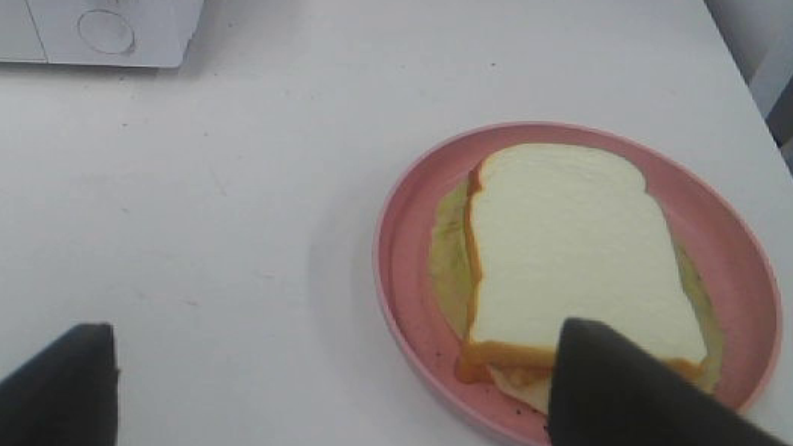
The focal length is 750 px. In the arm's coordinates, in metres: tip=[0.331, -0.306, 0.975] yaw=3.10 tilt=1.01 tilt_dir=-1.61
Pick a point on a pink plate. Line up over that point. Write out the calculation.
Pink plate: at (743, 256)
Going straight down, the gripper lands: below the image
Error right in the image ≈ 0.225 m
Error up in the image ≈ 0.164 m
Image right, in the arm's axes = (cos(yaw), sin(yaw)) = (cos(3.10), sin(3.10)) = (-0.999, 0.042)
Image up, in the arm's axes = (-sin(yaw), cos(yaw)) = (-0.042, -0.999)
Move = error right × image right + error up × image up = 0.225 × (-0.999, 0.042) + 0.164 × (-0.042, -0.999) = (-0.232, -0.154) m
Target = tip + move = (0.331, -0.306) + (-0.232, -0.154) = (0.099, -0.460) m
Length of the move = √((-0.232)² + (-0.154)²) = 0.278 m
Lined up to begin with (within 0.02 m)? 0.278 ≥ 0.02, so no
